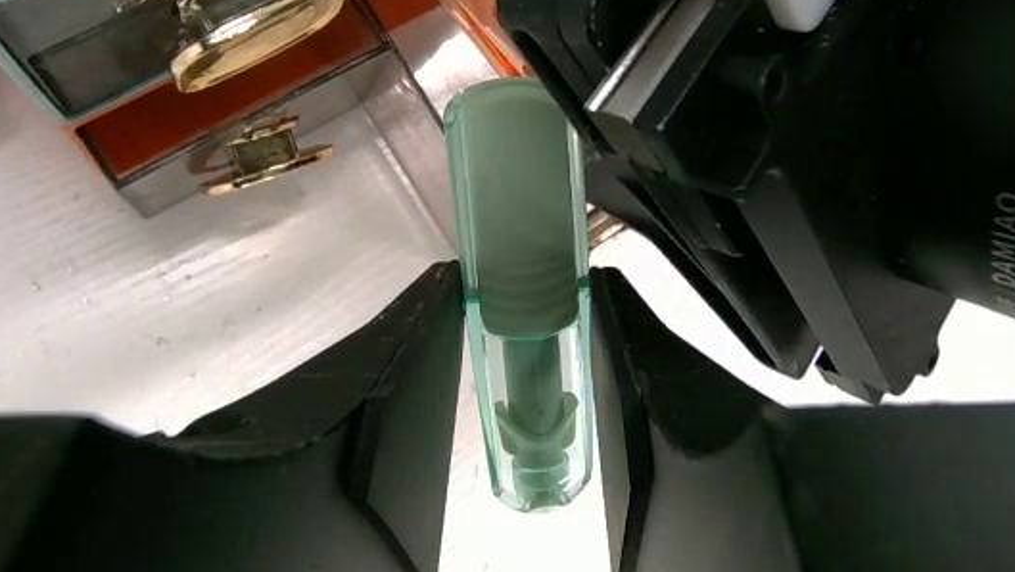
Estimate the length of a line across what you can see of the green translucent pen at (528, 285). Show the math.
True size ~ 8.5 cm
Endpoints: (506, 79), (553, 506)
Apparent size = sqrt((553 - 506)**2 + (506 - 79)**2) = 430 px
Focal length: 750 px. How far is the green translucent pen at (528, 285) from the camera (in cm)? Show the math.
Distance from the camera = focal length * true size / apparent size = 750 * 8.5 / 430 = 14.8 cm
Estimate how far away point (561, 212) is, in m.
0.141
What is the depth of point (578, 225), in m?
0.143
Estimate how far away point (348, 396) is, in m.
0.083
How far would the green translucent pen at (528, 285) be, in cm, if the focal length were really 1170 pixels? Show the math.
Distance from the camera = focal length * true size / apparent size = 1170 * 8.5 / 430 = 23.1 cm
